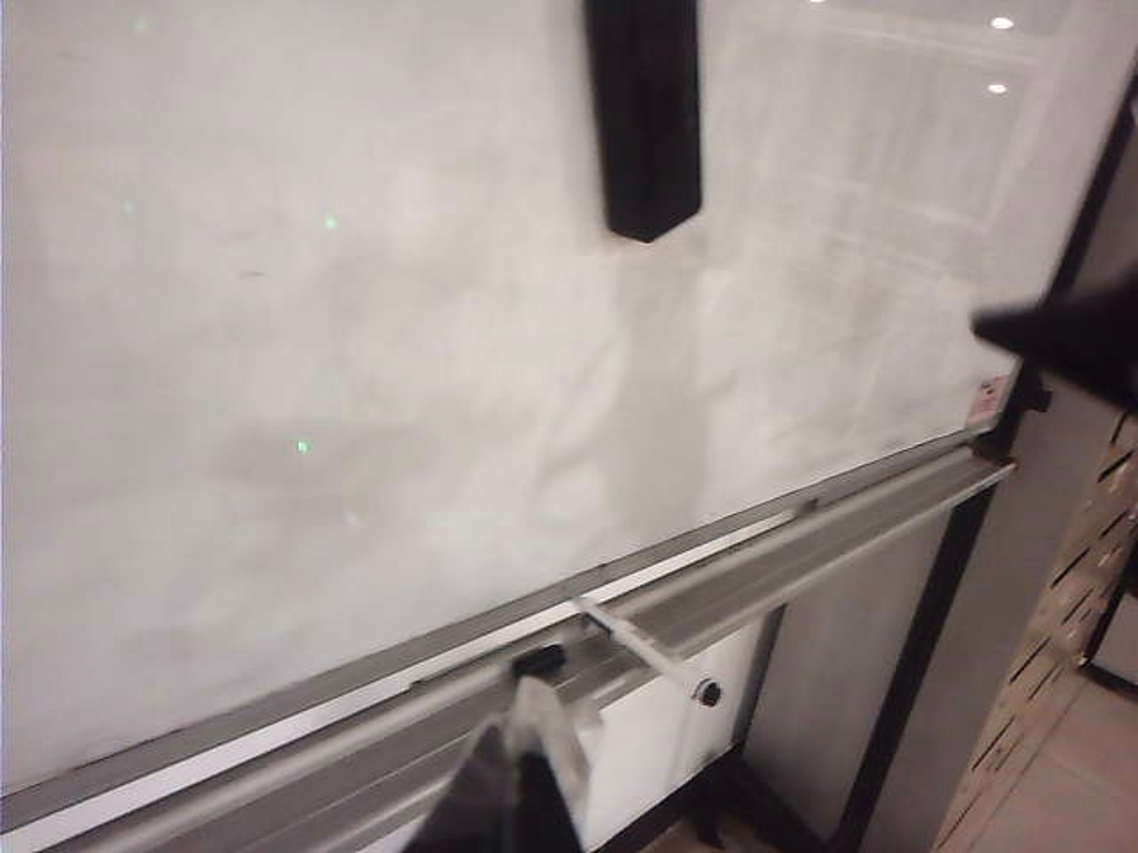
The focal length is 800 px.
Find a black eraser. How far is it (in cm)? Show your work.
Pixel: (543, 661)
Endpoints: (512, 671), (564, 654)
Size in the image = sqrt((564 - 512)^2 + (671 - 654)^2) = 55 px
Real size ≈ 3.6 cm
Distance = focal length * real size / size in the image = 800 * 3.6 / 55 = 52.4 cm
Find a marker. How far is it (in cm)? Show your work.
Pixel: (673, 667)
Endpoints: (575, 599), (717, 700)
Size in the image = sqrt((717 - 575)^2 + (700 - 599)^2) = 174 px
Real size ≈ 11.5 cm
Distance = focal length * real size / size in the image = 800 * 11.5 / 174 = 52.9 cm
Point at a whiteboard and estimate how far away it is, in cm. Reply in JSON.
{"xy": [349, 382], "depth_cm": 35.5}
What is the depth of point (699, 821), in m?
1.686
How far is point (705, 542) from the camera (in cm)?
64.9
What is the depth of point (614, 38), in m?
0.367
